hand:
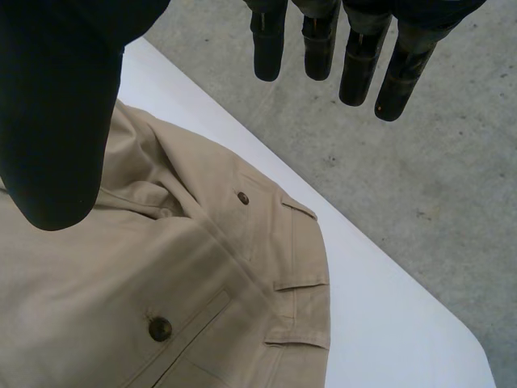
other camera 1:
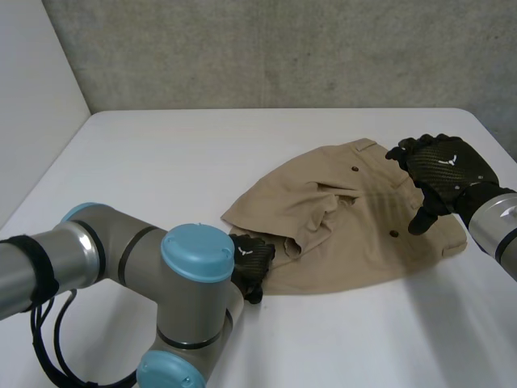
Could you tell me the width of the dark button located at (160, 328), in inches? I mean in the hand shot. 0.6
